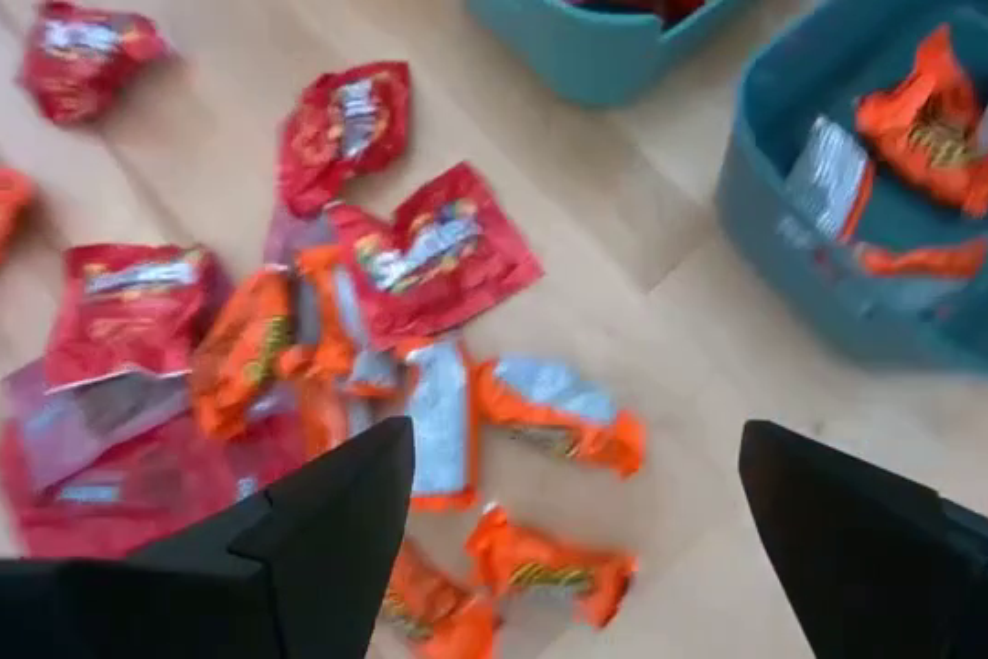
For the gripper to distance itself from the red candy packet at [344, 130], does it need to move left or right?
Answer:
right
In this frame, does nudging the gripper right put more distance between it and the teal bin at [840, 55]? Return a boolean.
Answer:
false
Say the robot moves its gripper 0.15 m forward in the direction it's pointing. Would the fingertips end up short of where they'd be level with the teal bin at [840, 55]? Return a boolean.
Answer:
true
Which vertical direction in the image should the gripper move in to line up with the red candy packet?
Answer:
up
